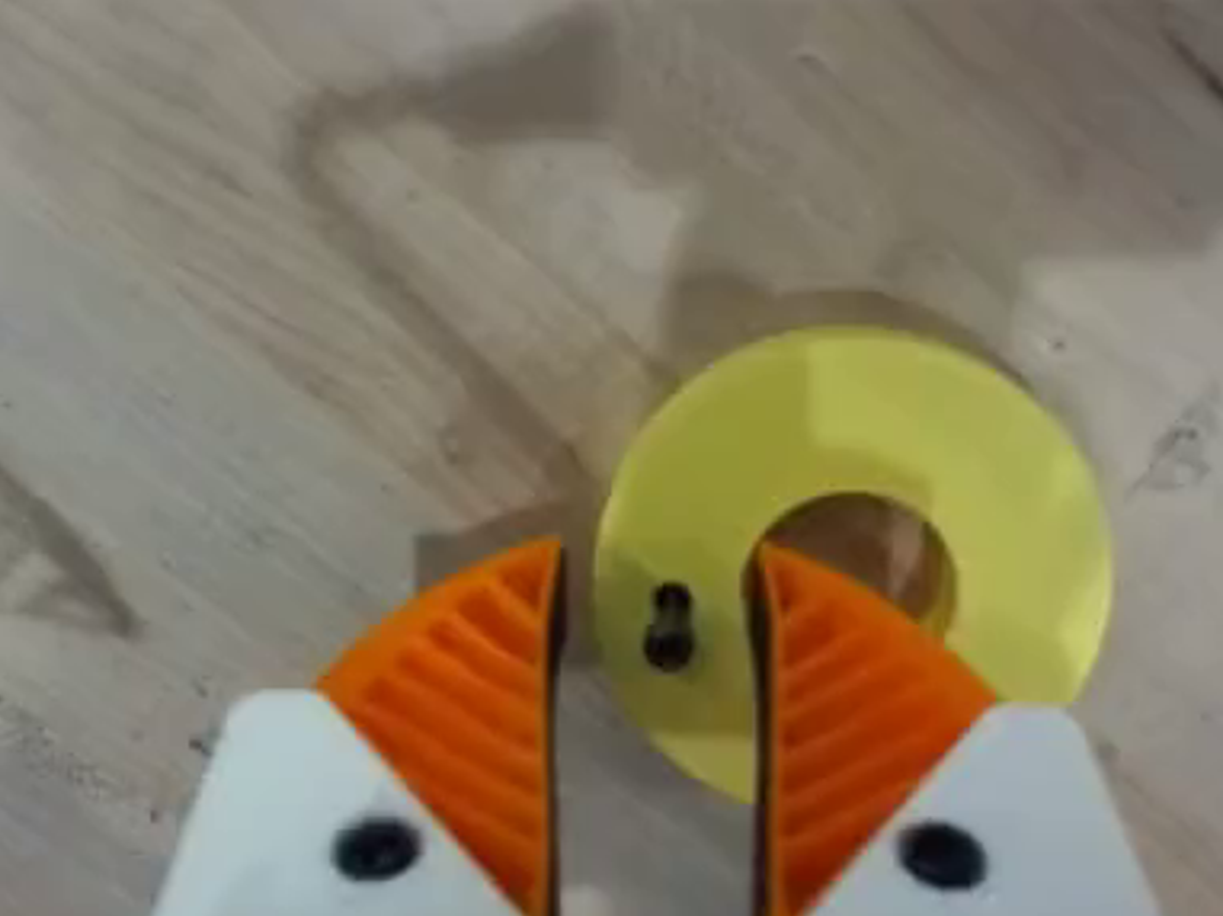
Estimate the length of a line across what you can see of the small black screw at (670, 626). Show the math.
True size ≈ 1.5 cm
Opposite edges: (670, 584), (670, 670)
Size in the image = 670 - 584 = 86 px
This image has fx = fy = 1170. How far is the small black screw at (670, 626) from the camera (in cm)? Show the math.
Distance = focal length * true size / size in the image = 1170 * 1.5 / 86 = 20.4 cm
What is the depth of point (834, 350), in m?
0.195
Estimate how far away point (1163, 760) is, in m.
0.229
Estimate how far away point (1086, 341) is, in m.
0.207
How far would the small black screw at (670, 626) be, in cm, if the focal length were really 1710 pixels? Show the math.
Distance = focal length * true size / size in the image = 1710 * 1.5 / 86 = 29.8 cm
